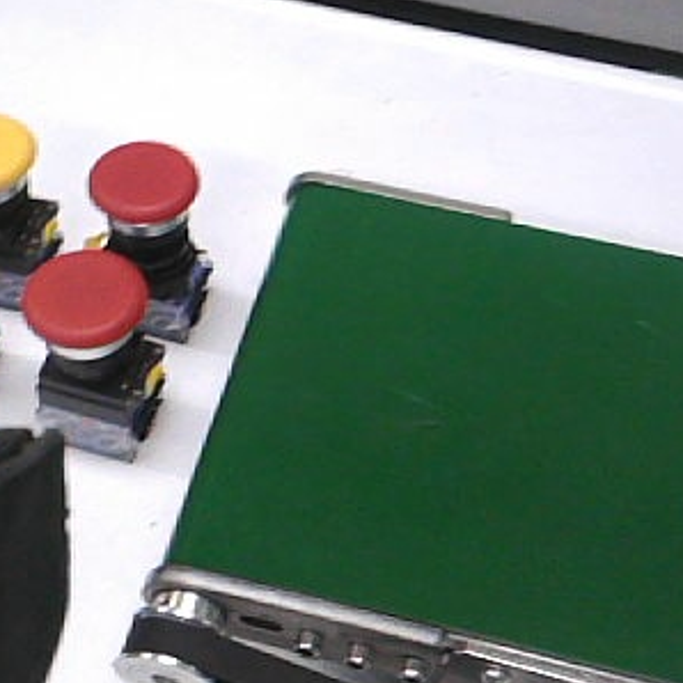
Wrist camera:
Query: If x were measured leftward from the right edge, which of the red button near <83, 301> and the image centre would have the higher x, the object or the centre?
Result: the object
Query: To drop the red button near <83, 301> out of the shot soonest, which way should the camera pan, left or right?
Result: right
